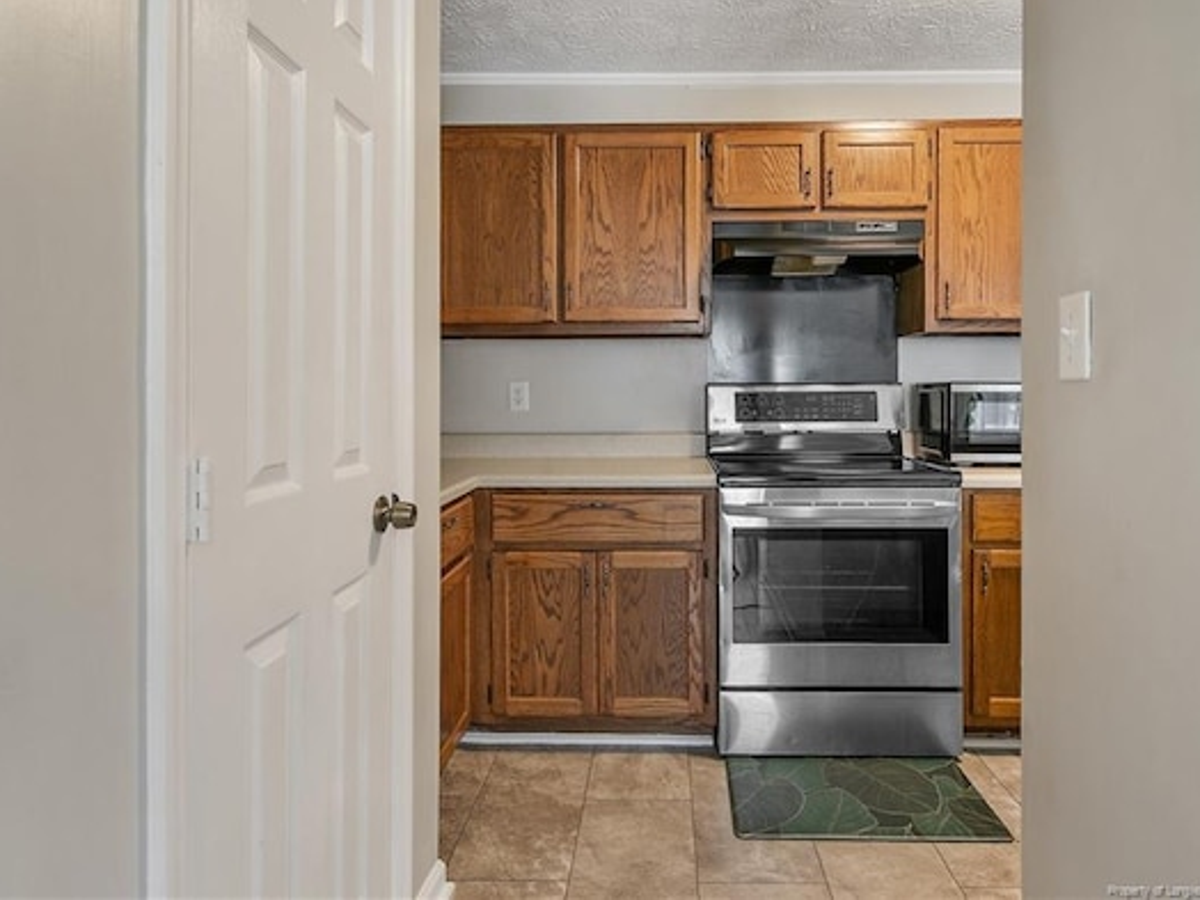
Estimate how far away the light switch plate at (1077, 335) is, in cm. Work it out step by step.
Edges: (1075, 292), (1074, 381)
Real size ~ 11.4 cm
Size in pixels = sqrt((1075 - 1074)**2 + (381 - 292)**2) = 89 px
Focal length ~ 800 px
Depth = focal length * real size / size in pixels = 800 * 11.4 / 89 = 102.5 cm
